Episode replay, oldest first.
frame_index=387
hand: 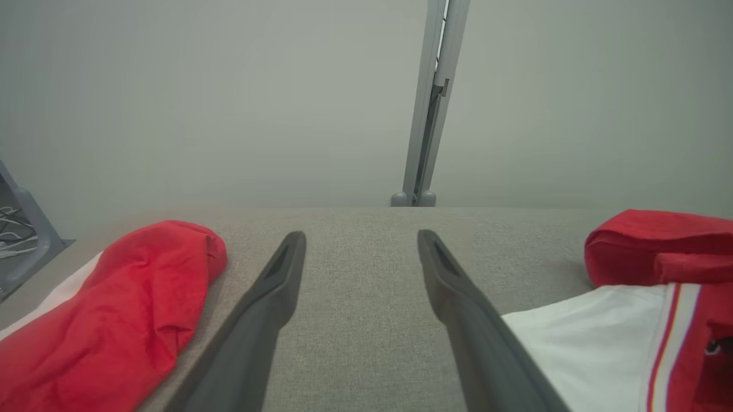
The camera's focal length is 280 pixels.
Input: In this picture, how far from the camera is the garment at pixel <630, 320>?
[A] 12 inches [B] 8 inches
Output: B
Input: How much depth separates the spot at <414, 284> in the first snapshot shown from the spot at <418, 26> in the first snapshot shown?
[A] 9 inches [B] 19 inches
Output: A
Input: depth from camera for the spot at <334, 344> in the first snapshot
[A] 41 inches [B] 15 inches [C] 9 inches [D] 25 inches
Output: C
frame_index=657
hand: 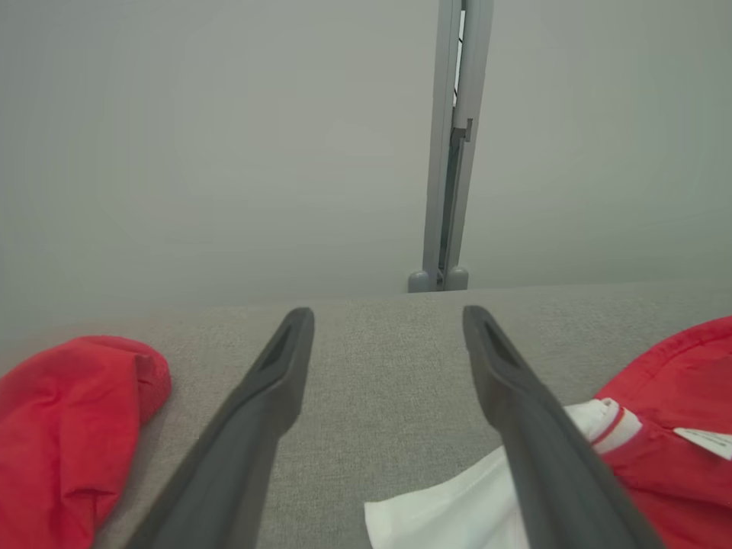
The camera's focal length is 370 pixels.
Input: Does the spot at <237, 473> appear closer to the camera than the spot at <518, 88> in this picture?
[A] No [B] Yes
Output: B
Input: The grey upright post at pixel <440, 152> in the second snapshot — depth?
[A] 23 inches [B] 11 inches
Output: A
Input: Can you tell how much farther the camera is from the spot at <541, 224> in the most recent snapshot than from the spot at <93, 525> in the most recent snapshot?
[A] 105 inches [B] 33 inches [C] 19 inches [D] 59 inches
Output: C
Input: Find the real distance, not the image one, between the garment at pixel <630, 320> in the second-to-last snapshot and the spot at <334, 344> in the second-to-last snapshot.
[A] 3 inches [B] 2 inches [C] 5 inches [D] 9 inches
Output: D
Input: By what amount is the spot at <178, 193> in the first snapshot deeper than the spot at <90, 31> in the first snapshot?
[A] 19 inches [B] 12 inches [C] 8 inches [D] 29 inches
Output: C
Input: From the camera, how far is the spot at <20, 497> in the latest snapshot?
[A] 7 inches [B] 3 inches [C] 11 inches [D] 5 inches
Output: A
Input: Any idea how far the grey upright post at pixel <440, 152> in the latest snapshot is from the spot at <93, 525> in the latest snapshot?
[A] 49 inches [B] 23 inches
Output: B
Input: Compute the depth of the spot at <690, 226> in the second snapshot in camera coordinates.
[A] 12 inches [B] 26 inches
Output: B
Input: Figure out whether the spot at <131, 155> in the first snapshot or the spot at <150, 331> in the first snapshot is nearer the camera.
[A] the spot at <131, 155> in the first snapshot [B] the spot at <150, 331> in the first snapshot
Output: B
